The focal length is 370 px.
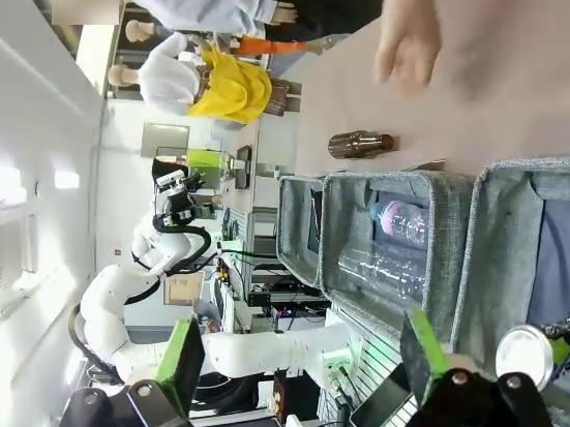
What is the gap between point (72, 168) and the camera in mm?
3904

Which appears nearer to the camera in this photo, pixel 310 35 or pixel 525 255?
pixel 525 255

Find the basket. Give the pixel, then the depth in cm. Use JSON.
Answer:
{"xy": [498, 238], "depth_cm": 36.1}

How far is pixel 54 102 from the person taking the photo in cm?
315.5

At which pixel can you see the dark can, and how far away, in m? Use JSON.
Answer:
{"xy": [544, 346], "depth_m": 0.204}

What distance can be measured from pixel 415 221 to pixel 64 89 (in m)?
4.06

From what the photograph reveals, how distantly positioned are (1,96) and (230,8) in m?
2.11

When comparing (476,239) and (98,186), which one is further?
(98,186)

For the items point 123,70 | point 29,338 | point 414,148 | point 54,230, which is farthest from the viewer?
point 54,230

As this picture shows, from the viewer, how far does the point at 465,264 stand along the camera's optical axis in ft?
1.14

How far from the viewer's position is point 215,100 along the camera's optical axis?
239.1 cm

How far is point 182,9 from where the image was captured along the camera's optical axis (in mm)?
1092

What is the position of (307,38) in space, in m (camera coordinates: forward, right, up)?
(1.280, 0.082, 0.645)

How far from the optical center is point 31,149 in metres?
2.72

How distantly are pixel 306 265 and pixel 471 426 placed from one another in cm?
86.6

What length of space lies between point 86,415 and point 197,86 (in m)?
2.49

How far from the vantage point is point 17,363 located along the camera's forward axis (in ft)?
7.34

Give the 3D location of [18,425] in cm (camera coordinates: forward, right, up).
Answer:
(205.0, -210.7, -163.6)

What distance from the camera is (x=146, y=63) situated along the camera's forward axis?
7.324 feet
